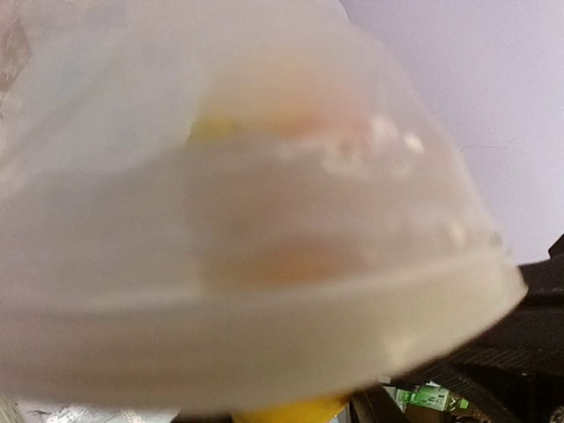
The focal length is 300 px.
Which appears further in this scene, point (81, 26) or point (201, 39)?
point (201, 39)

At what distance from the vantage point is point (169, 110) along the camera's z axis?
24.7 centimetres

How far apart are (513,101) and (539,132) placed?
7.1 cm

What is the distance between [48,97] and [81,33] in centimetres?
6.1

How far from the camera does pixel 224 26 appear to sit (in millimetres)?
276

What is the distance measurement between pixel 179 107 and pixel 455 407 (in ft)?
2.899

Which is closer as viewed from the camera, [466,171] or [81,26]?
[81,26]

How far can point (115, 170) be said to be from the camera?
0.681ft

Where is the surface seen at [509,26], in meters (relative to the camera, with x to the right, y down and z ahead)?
(0.372, -0.318, 0.329)

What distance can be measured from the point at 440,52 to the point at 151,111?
45.9 centimetres

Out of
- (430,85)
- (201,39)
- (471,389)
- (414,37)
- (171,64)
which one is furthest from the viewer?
(430,85)

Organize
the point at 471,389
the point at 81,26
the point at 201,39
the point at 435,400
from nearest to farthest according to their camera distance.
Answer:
the point at 471,389, the point at 81,26, the point at 201,39, the point at 435,400

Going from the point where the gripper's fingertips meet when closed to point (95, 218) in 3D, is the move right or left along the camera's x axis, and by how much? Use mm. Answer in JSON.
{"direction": "left", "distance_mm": 146}

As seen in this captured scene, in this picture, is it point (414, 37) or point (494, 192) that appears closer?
point (414, 37)

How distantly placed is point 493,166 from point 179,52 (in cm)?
51.3

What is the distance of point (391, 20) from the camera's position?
1.290ft

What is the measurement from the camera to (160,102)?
0.235 metres

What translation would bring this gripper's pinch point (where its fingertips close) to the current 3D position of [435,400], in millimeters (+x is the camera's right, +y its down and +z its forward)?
(396, 437, 533)

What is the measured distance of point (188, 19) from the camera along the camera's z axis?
0.240 meters

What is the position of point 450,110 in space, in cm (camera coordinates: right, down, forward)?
(28.9, -18.9, 45.0)

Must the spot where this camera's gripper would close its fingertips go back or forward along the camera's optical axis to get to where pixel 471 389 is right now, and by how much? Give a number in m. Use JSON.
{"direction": "back", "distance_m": 0.038}

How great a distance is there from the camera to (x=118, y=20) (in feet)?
0.603

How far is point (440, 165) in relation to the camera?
17.39 inches

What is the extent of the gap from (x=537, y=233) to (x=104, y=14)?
69.1 cm

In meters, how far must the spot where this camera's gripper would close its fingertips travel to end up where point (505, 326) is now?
0.072

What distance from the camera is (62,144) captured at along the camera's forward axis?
0.525 ft

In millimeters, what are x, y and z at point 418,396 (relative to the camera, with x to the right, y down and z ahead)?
(358, 490, 662)
